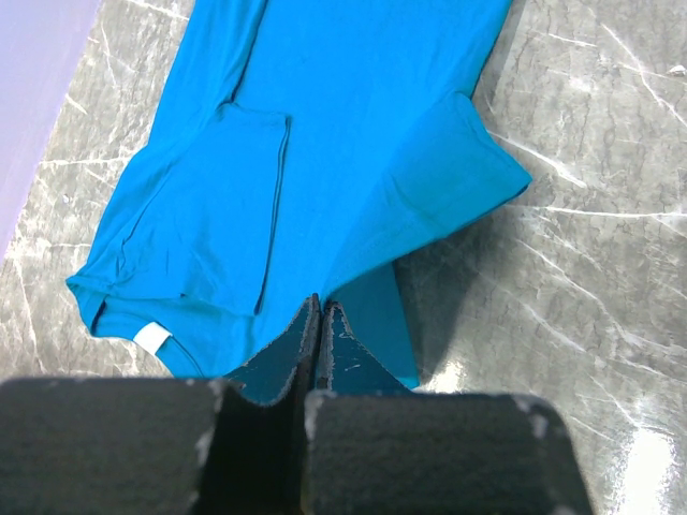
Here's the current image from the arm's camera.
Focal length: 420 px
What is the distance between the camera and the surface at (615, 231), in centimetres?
24.0 centimetres.

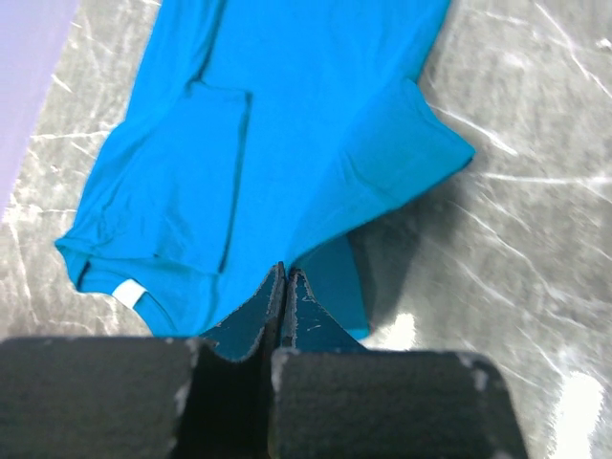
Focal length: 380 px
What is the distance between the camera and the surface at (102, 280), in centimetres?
39.2 centimetres.

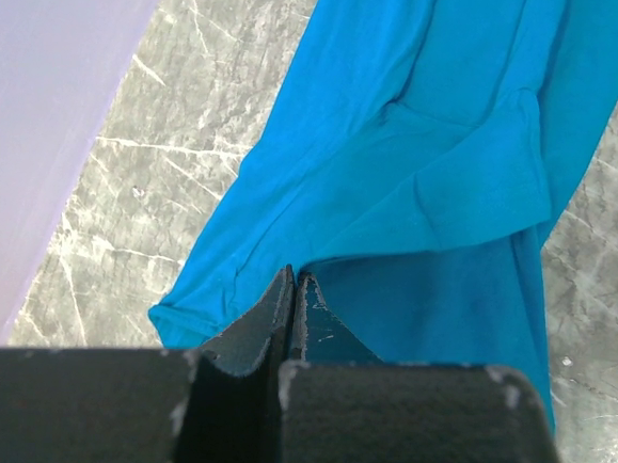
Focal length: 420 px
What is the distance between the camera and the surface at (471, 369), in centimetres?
3.3 centimetres.

